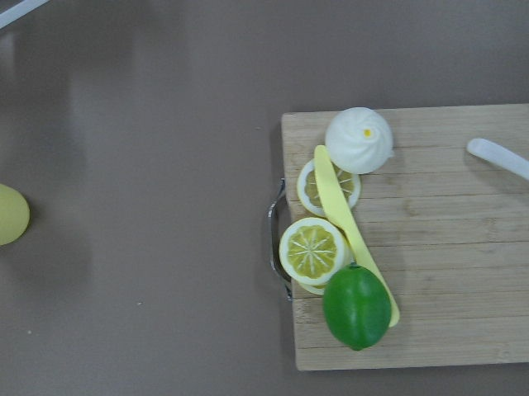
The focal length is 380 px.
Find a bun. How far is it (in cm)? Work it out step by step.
Pixel: (359, 139)
Edge pixels: (325, 140), (393, 140)
Size in the image = 393 − 325 = 68 px
True size ≈ 5.6 cm
Distance = focal length × true size ÷ size in the image = 380 × 5.6 ÷ 68 = 31.3 cm
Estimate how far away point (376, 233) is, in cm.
34.0
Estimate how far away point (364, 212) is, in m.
0.34
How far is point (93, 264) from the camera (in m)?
0.37
